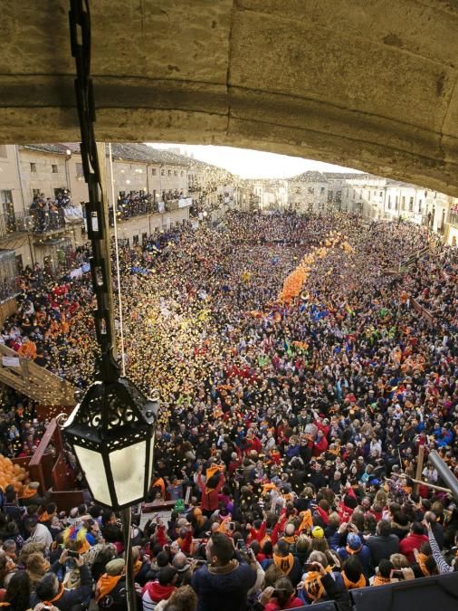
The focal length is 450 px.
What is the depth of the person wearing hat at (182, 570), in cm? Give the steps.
Edge pixels: (178, 551), (187, 584)
Physical size: about 33.6 cm
Size in the image = sqrt((187 - 178)^2 + (584 - 551)^2) = 34 px
Depth = focal length * physical size / size in the image = 450 * 33.6 / 34 = 444.7 cm
